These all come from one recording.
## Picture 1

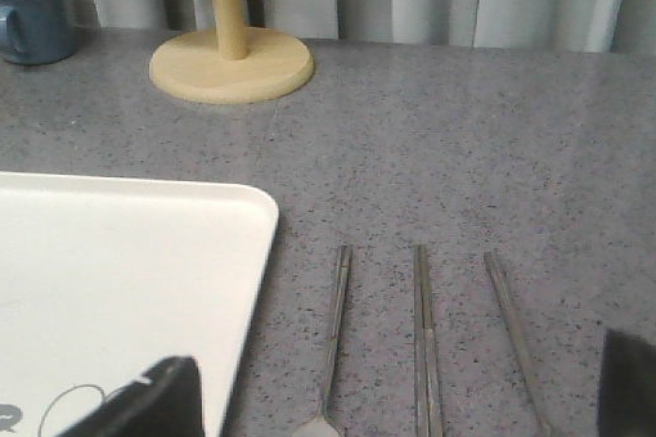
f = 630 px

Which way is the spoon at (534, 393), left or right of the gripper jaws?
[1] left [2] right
[2]
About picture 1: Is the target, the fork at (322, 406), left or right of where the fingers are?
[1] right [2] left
[2]
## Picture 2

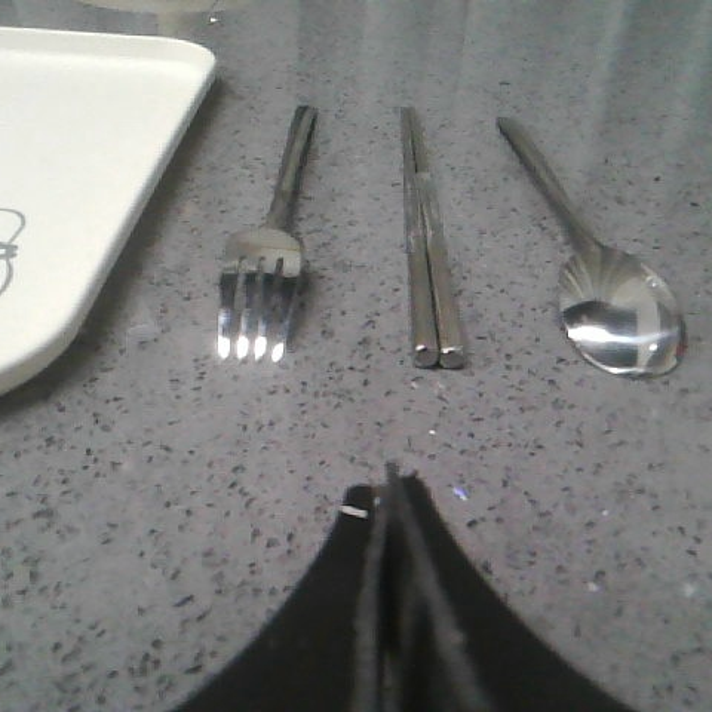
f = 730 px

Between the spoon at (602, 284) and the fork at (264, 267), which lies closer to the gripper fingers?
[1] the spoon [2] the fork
[2]
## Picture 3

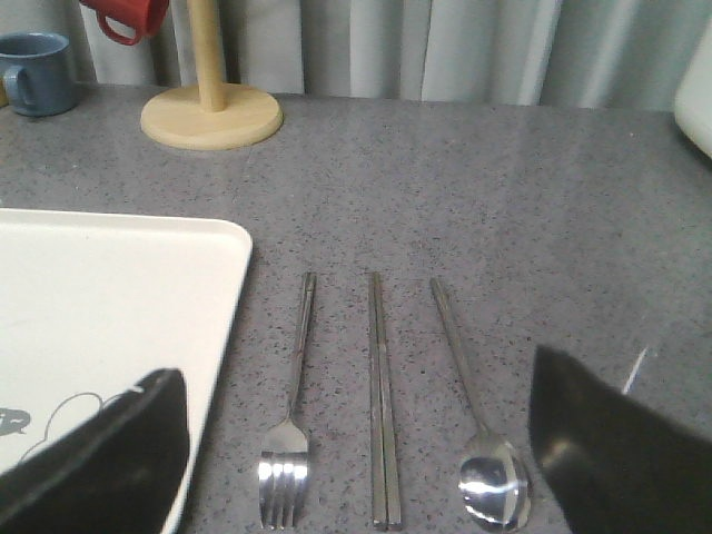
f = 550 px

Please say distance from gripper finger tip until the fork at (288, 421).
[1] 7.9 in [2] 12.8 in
[1]
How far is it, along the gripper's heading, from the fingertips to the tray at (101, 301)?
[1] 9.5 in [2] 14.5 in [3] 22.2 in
[1]
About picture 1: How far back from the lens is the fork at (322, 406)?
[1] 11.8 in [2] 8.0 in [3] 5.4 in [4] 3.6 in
[1]
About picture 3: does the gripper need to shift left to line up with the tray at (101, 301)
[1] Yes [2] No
[1]
